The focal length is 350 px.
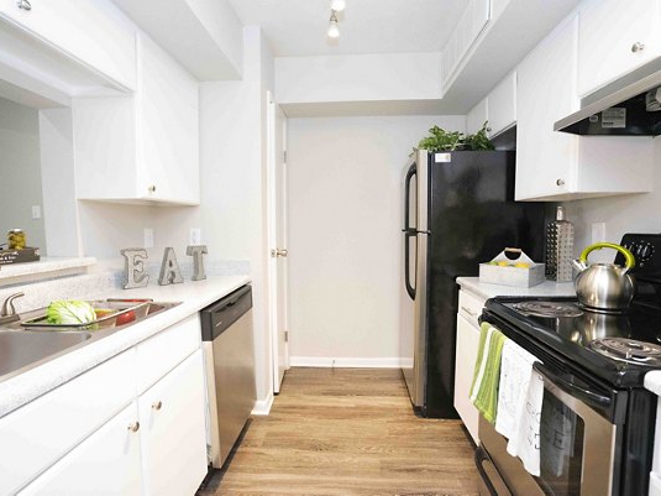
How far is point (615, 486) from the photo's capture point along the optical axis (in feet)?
2.47

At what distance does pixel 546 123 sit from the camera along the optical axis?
1.59 metres

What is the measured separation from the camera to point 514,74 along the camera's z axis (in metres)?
1.92

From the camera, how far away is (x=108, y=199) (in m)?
1.63

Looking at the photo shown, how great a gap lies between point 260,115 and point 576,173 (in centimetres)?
171

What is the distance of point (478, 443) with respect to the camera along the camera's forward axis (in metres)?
1.58

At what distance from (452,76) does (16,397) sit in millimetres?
2484

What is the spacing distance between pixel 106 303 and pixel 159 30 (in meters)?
1.25

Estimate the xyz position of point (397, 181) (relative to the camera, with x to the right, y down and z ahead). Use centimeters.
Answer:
(56, -56, 292)

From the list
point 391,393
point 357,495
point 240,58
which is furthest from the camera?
point 391,393

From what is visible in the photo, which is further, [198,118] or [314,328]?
[314,328]

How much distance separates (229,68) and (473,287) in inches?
70.6

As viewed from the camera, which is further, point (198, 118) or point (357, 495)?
point (198, 118)

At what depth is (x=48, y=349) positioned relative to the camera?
997mm

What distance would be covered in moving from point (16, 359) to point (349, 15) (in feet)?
7.39

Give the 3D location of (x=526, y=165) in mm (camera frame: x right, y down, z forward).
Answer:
(1015, -427, 1777)

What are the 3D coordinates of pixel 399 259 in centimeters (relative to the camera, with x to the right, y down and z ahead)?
(59, 10, 294)

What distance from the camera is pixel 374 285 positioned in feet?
9.79

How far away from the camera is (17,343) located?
1.02m

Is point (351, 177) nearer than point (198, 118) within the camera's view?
No

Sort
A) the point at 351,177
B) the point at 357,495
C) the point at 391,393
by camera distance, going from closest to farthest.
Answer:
1. the point at 357,495
2. the point at 391,393
3. the point at 351,177

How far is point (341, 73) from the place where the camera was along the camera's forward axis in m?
2.55

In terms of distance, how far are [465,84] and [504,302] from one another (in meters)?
1.52
